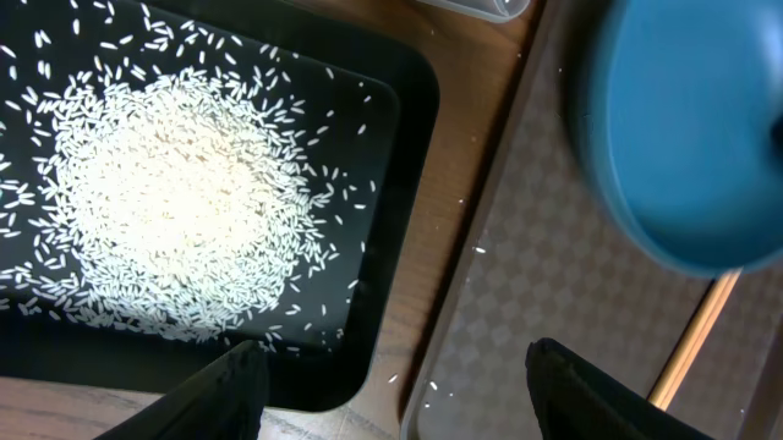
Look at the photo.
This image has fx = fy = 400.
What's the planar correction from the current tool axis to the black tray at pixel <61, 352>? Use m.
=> 0.164 left and 0.072 down
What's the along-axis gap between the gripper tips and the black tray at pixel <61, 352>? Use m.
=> 0.074
